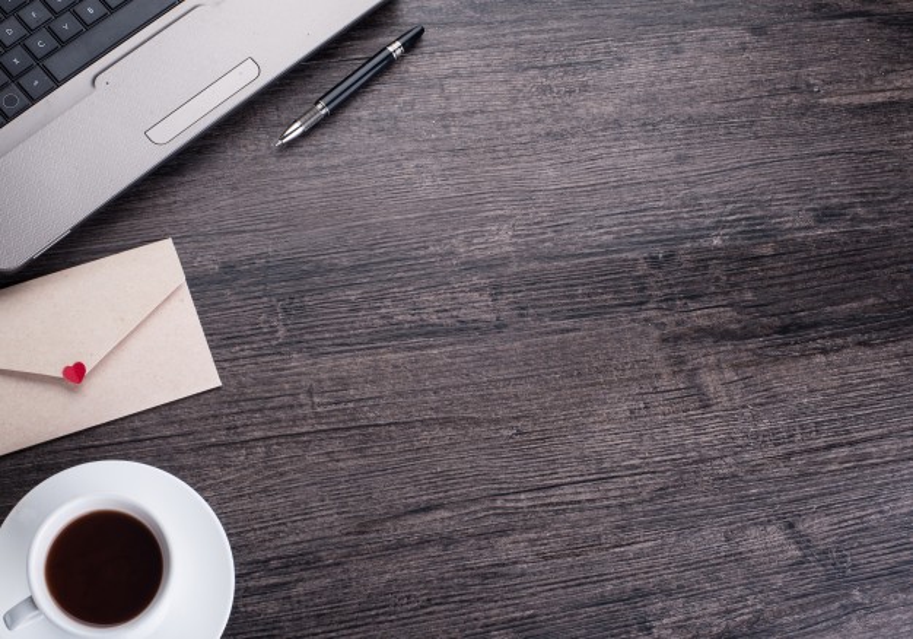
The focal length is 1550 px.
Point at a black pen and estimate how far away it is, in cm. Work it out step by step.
Location: (352, 85)
Endpoints: (276, 145), (423, 26)
Size in pixels = √((423 − 276)² + (145 − 26)²) = 189 px
Actual size ≈ 13.7 cm
Depth = focal length × actual size / size in pixels = 1550 × 13.7 / 189 = 112.4 cm
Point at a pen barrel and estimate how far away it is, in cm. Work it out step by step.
Location: (358, 79)
Endpoints: (324, 105), (391, 53)
Size in pixels = √((391 − 324)² + (105 − 53)²) = 85 px
Actual size ≈ 6.2 cm
Depth = focal length × actual size / size in pixels = 1550 × 6.2 / 85 = 113.1 cm
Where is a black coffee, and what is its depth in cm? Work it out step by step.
Location: (104, 568)
Endpoints: (53, 595), (155, 540)
Size in pixels = √((155 − 53)² + (595 − 540)²) = 116 px
Actual size ≈ 7.6 cm
Depth = focal length × actual size / size in pixels = 1550 × 7.6 / 116 = 101.6 cm
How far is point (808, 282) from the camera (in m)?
1.159
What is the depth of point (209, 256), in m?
1.088
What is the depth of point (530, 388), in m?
1.105
